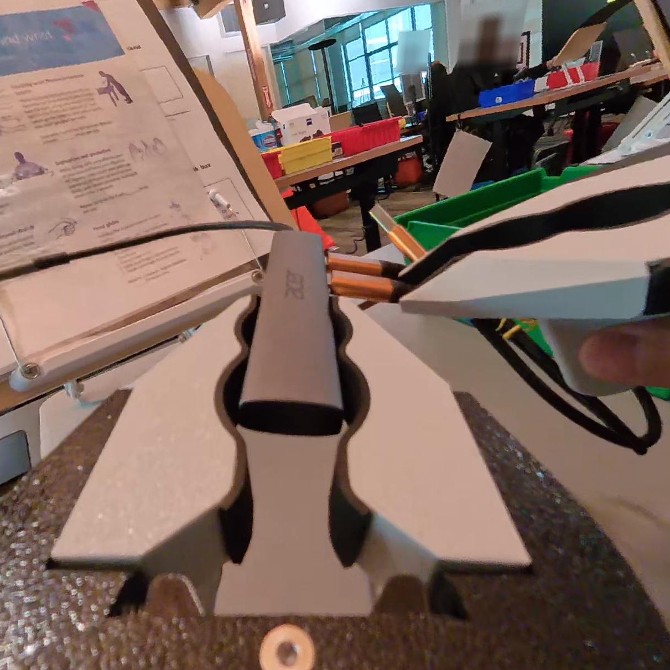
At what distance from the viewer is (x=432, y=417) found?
9.1cm

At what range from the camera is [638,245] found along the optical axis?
12.1 centimetres

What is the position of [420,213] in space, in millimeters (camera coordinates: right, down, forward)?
(89, -130, 506)

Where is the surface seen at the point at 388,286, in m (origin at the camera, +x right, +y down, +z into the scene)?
(0.017, -0.016, 0.153)

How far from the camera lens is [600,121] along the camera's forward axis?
3814 mm

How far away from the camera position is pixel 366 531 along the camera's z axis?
0.07m

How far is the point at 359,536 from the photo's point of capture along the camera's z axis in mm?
71

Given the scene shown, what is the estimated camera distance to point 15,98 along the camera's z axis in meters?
0.34

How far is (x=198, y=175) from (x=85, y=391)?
0.27 meters

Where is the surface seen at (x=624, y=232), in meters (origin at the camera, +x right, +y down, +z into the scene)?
(0.075, -0.026, 0.127)

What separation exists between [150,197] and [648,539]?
0.40 meters

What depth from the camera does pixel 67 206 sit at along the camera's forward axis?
0.34 meters

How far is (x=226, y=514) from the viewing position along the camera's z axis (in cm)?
6.8

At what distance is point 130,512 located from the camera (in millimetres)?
66

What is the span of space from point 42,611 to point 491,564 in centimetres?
6.1
